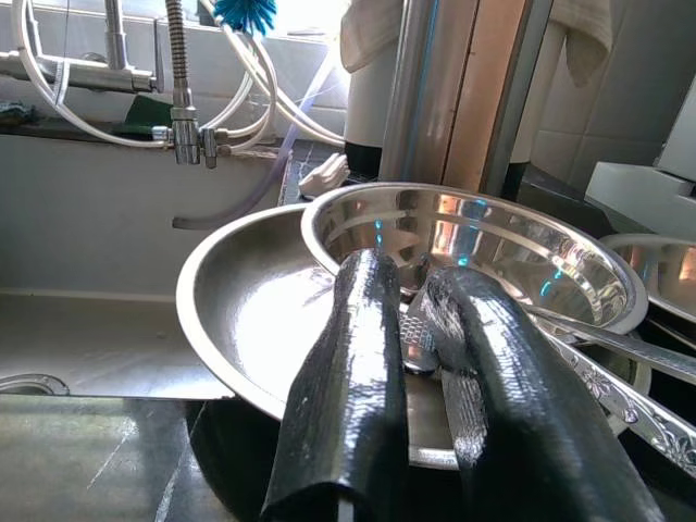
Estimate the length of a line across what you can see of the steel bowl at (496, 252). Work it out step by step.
True size ≈ 14.6 cm
Edges: (302, 217), (639, 279)
Apparent size = √((639 − 302)² + (279 − 217)²) = 343 px
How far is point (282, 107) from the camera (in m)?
0.483
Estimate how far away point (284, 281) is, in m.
0.227
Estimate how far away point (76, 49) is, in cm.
51.4
